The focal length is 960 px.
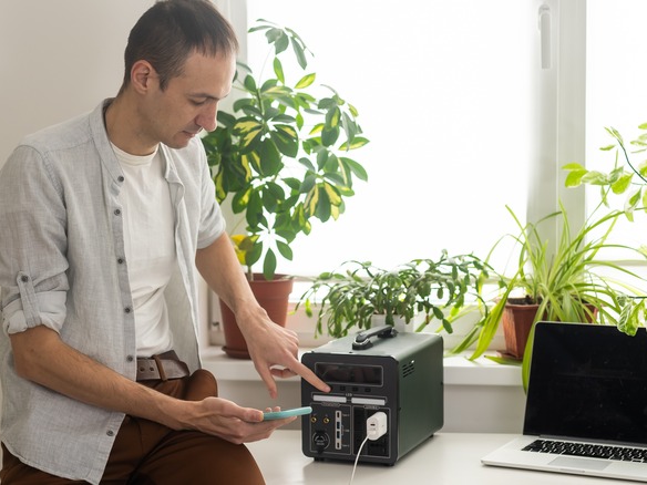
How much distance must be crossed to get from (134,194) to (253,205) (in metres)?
0.52

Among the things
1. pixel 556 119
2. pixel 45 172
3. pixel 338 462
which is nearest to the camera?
pixel 45 172

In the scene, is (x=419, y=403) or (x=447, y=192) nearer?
(x=419, y=403)

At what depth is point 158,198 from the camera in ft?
6.41

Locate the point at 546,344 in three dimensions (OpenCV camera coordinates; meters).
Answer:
(0.51, 0.23, 2.18)

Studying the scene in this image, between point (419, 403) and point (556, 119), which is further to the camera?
point (556, 119)

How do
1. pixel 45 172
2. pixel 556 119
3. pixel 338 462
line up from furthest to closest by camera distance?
pixel 556 119 → pixel 338 462 → pixel 45 172

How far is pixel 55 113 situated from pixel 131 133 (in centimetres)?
44

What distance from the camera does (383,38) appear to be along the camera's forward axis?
8.37 ft

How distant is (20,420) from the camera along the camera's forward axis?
1.76 metres

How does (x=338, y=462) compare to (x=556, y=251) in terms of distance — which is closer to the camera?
(x=338, y=462)

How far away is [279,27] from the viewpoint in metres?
2.51

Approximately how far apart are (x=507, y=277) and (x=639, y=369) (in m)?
0.53

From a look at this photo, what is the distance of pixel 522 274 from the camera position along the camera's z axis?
2.40 meters

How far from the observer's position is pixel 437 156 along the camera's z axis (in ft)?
8.40

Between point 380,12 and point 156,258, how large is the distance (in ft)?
3.32

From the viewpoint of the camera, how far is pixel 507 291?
2.39 meters

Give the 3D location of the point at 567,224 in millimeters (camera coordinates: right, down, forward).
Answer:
(615, -46, 2398)

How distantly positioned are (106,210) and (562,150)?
1.24 meters

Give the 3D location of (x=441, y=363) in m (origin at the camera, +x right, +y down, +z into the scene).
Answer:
(0.28, 0.28, 2.23)

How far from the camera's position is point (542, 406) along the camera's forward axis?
7.07 ft

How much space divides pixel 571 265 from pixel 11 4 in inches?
56.4

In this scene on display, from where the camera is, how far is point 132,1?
2.35 meters
